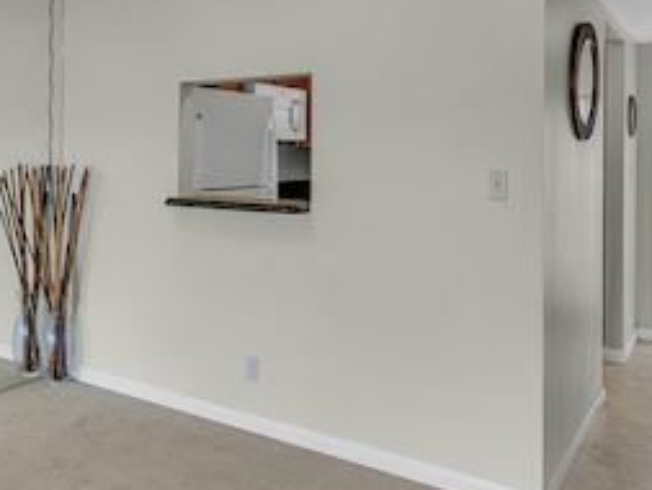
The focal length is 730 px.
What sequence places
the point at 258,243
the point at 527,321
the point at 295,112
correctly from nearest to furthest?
the point at 527,321, the point at 258,243, the point at 295,112

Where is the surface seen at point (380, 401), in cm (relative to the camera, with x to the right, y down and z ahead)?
(19, 62, 313)

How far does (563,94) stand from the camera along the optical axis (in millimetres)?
3024

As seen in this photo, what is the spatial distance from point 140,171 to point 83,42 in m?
0.80

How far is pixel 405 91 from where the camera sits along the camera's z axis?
2.94 meters

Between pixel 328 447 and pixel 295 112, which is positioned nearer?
pixel 328 447

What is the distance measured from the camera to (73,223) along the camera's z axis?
12.5 feet

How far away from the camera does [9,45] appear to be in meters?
3.59

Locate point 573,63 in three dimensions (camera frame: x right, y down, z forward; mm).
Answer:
(991, -761, 3125)

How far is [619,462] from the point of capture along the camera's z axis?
3.44 m

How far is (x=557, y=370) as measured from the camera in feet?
10.1

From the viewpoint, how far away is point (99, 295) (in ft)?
12.6

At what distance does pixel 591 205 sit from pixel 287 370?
67.0 inches

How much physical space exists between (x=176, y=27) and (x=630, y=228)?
346 cm

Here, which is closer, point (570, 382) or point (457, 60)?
point (457, 60)

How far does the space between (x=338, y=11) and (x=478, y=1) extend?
1.90 feet

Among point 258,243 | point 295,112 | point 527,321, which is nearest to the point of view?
point 527,321

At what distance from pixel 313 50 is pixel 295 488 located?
1772 millimetres

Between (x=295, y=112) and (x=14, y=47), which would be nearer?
(x=14, y=47)

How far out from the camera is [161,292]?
11.9 feet

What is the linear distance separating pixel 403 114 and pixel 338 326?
3.05ft

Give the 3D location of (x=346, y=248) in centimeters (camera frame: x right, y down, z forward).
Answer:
(7, 0, 313)

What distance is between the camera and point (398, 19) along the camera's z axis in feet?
9.58
